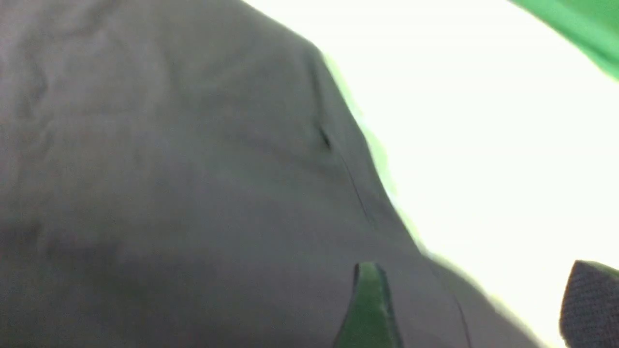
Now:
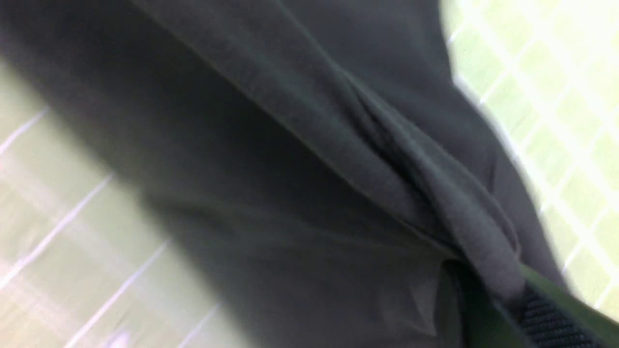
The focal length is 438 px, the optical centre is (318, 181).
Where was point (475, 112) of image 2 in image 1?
[422, 266]
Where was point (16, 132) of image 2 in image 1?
out of view
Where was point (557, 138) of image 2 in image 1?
[527, 267]
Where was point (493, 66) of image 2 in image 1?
[432, 214]
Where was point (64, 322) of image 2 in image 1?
out of view
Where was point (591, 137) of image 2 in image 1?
[568, 254]
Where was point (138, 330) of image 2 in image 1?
out of view
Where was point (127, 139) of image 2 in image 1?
out of view
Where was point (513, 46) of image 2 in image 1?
[448, 189]
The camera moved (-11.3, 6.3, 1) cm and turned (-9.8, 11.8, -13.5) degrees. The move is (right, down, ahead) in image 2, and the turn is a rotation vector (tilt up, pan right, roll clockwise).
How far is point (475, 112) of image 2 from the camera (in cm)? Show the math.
In image 1: (422, 266)
Lens distortion: small
With the camera's turn undone = (422, 266) rotated by (9.8, -11.8, 13.5) degrees = (316, 200)
Disparity in x = 316 − 475 = -159 px
Pixels from centre = 316 − 318 = -2 px
Depth = (focal length × move right − pixels from centre × move ahead) ÷ disparity = (438 × (-11.3) − (-2) × 1) ÷ (-159) = (-4949.4 − (-2)) ÷ (-159) = -4947.4 ÷ (-159) = 31.1 cm
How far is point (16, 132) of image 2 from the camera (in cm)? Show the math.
In image 1: out of view, so can't triangulate
Estimated depth ≈ 24.2 cm
